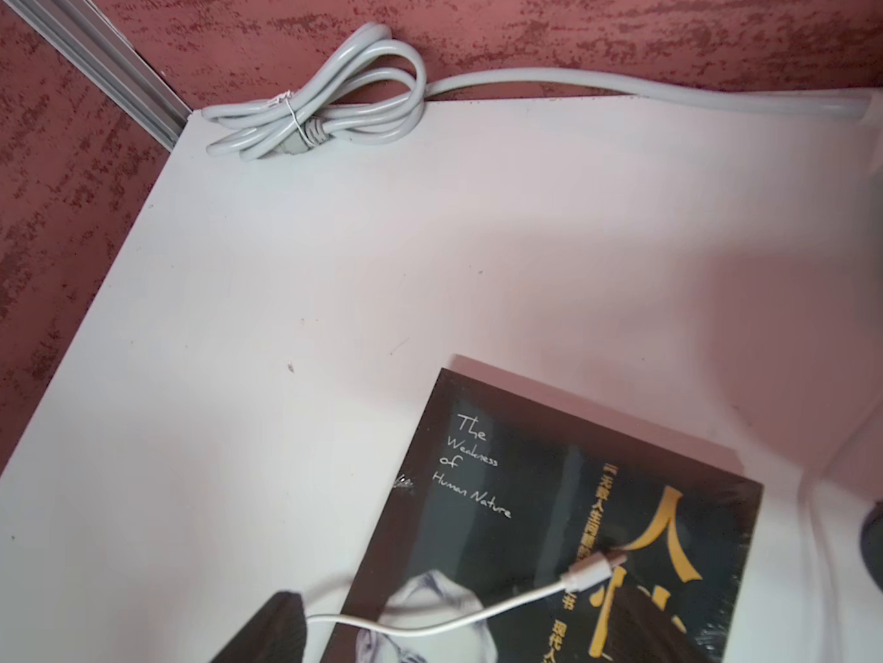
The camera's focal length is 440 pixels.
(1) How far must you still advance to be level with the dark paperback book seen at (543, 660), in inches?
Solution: 1.7 inches
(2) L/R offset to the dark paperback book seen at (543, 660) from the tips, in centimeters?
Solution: right 3.5 centimeters
